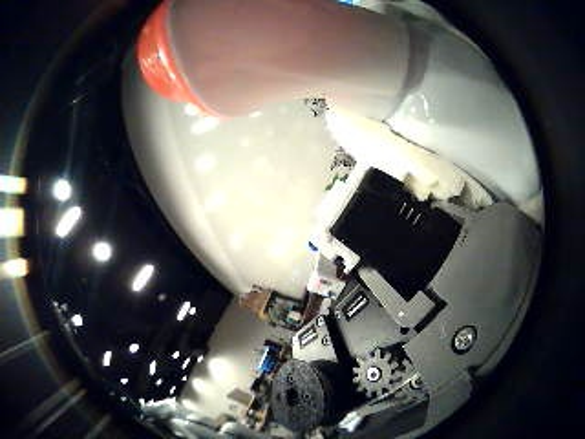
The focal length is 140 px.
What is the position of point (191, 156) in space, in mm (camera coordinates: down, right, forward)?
(-511, -841, 954)

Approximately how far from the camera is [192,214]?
170.0 centimetres

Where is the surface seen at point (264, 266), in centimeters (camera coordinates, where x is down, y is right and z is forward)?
(64.9, -34.7, 174.8)

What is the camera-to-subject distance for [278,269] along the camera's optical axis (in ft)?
5.365

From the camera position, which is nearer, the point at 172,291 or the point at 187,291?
the point at 172,291

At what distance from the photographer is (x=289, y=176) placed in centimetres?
75.2

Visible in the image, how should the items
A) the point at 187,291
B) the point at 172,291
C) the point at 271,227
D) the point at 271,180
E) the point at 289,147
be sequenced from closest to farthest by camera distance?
the point at 289,147 → the point at 271,180 → the point at 271,227 → the point at 172,291 → the point at 187,291

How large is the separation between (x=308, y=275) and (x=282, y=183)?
1078mm

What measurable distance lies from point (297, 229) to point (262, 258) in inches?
32.24

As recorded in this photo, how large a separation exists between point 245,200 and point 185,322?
539.6 centimetres

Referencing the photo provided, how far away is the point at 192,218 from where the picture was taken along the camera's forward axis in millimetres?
1782

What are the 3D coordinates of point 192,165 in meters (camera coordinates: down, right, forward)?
(-0.451, -0.859, 1.017)

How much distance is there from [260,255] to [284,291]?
1.058m

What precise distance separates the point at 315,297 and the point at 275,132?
1.588 metres

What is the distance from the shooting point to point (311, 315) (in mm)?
1271

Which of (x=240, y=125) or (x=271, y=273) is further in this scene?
(x=271, y=273)

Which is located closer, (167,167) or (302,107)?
(302,107)

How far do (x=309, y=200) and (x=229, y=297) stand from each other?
6996 mm

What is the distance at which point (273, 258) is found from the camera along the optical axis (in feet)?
4.915

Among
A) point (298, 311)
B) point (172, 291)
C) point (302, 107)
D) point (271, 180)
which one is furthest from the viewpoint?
point (172, 291)

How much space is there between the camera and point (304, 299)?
1602 mm

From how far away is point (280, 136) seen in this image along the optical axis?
61.4 centimetres

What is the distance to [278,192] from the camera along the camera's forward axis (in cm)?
86.3
